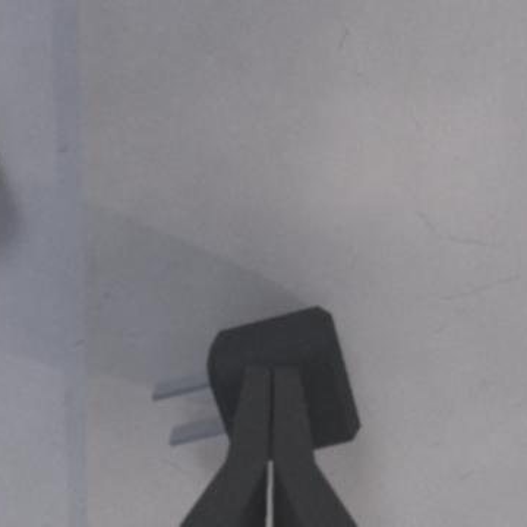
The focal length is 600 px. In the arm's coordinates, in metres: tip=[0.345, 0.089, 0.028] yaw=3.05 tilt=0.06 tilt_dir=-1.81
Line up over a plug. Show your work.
Plug: at (274, 349)
Going straight down, the gripper lands at: (271, 399)
Offset right in the image ≈ 0.000 m
Offset up in the image ≈ 0.011 m
Image right, in the arm's axes = (cos(yaw), sin(yaw)) = (cos(3.05), sin(3.05)) = (-0.996, 0.091)
Image up, in the arm's axes = (-sin(yaw), cos(yaw)) = (-0.091, -0.996)
Move = offset right × image right + offset up × image up = 0.000 × (-0.996, 0.091) + 0.011 × (-0.091, -0.996) = (-0.001, -0.011) m
Target = tip + move = (0.345, 0.089) + (-0.001, -0.011) = (0.344, 0.078) m
Length of the move = √((-0.001)² + (-0.011)²) = 0.011 m
Lined up before moving (within 0.02 m)? 0.011 < 0.02, so yes
